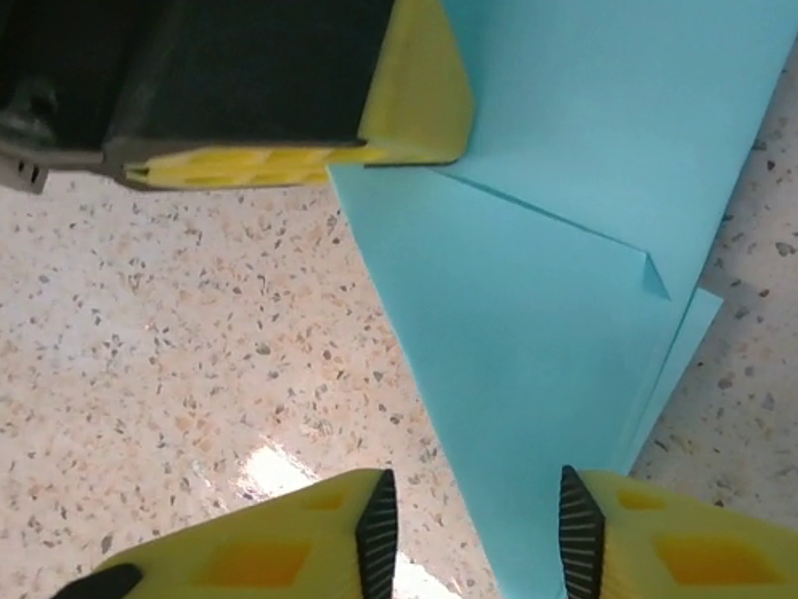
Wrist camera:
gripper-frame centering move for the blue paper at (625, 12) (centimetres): right 3, up 6
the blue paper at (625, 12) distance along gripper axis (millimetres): 91
